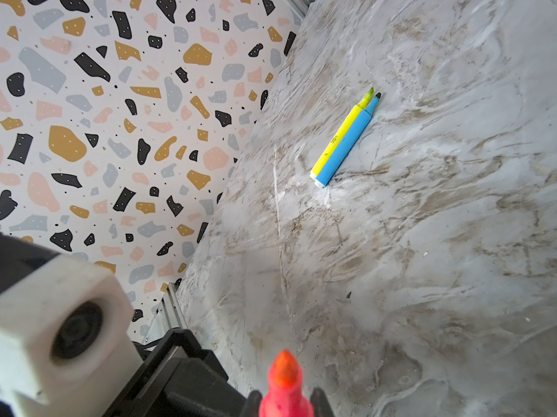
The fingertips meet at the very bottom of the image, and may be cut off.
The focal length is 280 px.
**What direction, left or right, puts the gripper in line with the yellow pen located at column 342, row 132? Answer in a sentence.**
Compared with the jaws, the yellow pen located at column 342, row 132 is off to the right.

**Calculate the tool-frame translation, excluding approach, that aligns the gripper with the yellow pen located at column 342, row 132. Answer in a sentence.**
It's 7.3 centimetres to the right and 4.7 centimetres up in the gripper's frame.

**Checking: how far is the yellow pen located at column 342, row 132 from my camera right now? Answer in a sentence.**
The yellow pen located at column 342, row 132 has a depth from the camera of 34.5 centimetres.

